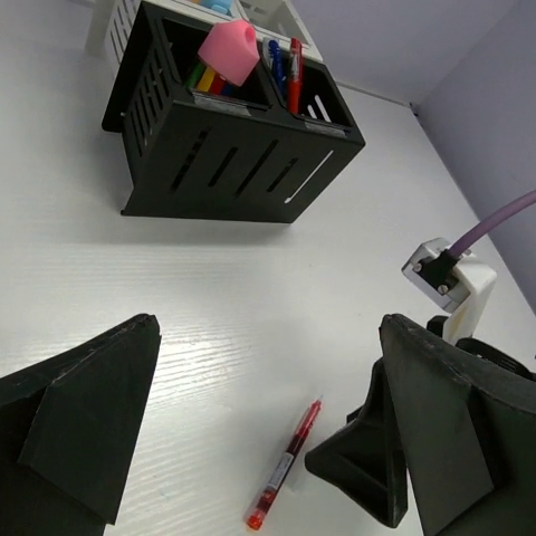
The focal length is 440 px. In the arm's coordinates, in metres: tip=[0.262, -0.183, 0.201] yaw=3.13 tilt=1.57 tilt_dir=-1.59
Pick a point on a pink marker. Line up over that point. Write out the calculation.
Pink marker: at (229, 51)
Going straight down, the gripper lands at: (123, 460)
Error right in the picture ≈ -0.018 m (measured in the arm's xy plane; from this camera angle, the point appears right of the landing spot)
Error up in the picture ≈ 0.252 m
Picture right, in the arm's axes = (cos(yaw), sin(yaw)) = (cos(3.13), sin(3.13)) = (-1.000, 0.012)
Picture up, in the arm's axes = (-sin(yaw), cos(yaw)) = (-0.012, -1.000)
Move = error right * picture right + error up * picture up = -0.018 * (-1.000, 0.012) + 0.252 * (-0.012, -1.000) = (0.015, -0.252) m
Target = tip + move = (0.262, -0.183) + (0.015, -0.252) = (0.277, -0.435) m
Distance to move = sqrt(0.015^2 + (-0.252)^2) = 0.252 m
Lined up before moving (within 0.02 m)? 0.252 >= 0.02, so no
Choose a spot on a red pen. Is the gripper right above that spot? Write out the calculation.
Red pen: at (284, 467)
Going straight down, the gripper lands at: (123, 460)
Error right in the picture ≈ 0.118 m
Error up in the picture ≈ 0.011 m
Picture right, in the arm's axes = (cos(yaw), sin(yaw)) = (cos(3.13), sin(3.13)) = (-1.000, 0.012)
Picture up, in the arm's axes = (-sin(yaw), cos(yaw)) = (-0.012, -1.000)
Move = error right * picture right + error up * picture up = 0.118 * (-1.000, 0.012) + 0.011 * (-0.012, -1.000) = (-0.118, -0.010) m
Target = tip + move = (0.262, -0.183) + (-0.118, -0.010) = (0.144, -0.193) m
Distance to move = sqrt((-0.118)^2 + (-0.010)^2) = 0.118 m
Lined up (within 0.02 m)? 0.118 >= 0.02, so no
